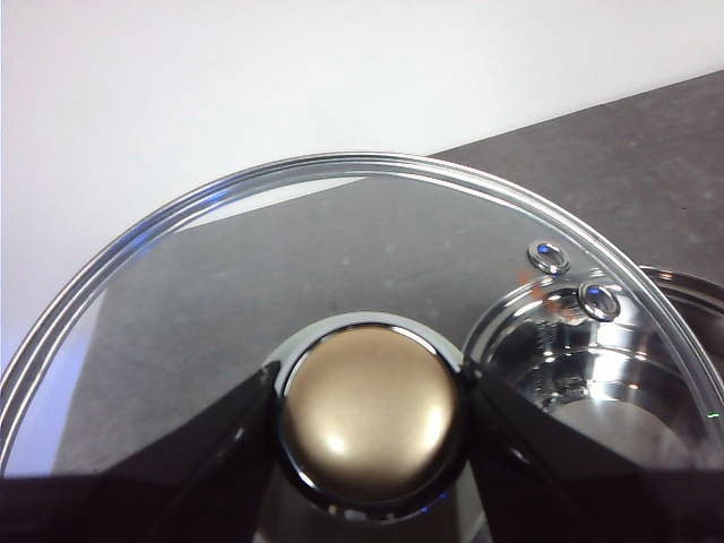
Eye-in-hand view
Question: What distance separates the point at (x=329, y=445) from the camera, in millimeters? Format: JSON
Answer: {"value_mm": 102}

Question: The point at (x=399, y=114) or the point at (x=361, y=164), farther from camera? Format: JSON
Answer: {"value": "point at (x=399, y=114)"}

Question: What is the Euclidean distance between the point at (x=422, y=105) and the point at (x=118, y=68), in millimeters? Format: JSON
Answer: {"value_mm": 423}

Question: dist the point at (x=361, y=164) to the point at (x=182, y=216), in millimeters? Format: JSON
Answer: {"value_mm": 66}

